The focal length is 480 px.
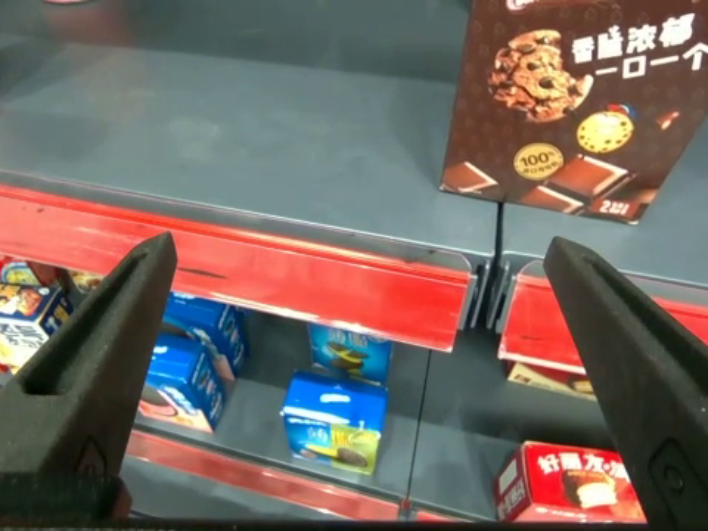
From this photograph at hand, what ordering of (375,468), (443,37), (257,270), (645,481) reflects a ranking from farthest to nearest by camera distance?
(375,468), (443,37), (257,270), (645,481)

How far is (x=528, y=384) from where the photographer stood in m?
0.63

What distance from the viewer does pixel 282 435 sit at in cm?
57.8

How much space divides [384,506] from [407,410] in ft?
0.38

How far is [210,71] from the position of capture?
0.32 metres

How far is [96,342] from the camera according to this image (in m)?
0.08

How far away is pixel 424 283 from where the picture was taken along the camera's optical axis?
218 mm

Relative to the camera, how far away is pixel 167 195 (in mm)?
241

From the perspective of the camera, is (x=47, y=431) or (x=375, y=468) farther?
(x=375, y=468)

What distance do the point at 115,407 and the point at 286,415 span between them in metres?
0.41

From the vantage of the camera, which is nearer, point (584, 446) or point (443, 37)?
point (443, 37)

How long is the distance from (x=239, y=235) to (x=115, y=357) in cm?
15.0

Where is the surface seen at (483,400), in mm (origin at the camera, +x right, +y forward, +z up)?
(162, 616, -170)

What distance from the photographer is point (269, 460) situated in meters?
0.56

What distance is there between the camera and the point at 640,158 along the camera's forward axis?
19.7cm

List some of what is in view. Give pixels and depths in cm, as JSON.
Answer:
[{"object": "brown cookie box", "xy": [592, 102], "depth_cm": 18.4}]

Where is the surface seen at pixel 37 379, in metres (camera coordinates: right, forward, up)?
(-0.051, 0.075, -0.018)

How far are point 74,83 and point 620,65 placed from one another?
318 mm
